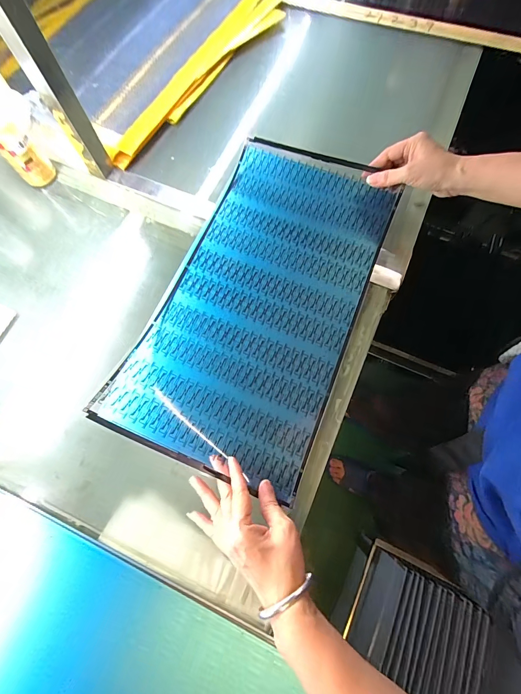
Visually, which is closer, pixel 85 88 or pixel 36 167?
pixel 36 167

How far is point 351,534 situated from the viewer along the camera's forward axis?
1005mm

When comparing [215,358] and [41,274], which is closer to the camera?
[215,358]

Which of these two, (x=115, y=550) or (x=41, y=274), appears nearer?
(x=115, y=550)

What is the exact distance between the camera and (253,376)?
1.334ft

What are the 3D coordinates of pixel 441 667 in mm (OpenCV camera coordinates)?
(370, 656, 622)

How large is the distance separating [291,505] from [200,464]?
0.116 metres

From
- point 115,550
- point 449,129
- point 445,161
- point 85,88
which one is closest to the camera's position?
point 115,550

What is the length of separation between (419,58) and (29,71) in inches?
32.32

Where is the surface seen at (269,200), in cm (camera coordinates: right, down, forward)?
(1.4, -23.6, 49.2)

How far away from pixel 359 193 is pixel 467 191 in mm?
144

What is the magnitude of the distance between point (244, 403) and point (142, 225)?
329mm

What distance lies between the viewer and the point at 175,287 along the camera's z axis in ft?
1.458

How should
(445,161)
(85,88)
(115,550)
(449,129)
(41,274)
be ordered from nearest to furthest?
(115,550), (445,161), (41,274), (85,88), (449,129)

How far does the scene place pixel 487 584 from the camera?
15.19 inches

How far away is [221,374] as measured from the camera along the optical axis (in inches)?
15.87

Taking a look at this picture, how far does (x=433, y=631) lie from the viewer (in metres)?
0.671

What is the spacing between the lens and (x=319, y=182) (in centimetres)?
47.9

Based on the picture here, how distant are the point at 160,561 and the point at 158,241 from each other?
1.426 feet

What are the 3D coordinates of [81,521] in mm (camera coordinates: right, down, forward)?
(-212, 207, 360)

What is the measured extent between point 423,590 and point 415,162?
3.035 feet

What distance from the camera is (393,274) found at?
17.86 inches

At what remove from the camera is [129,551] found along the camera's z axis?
35.4 cm
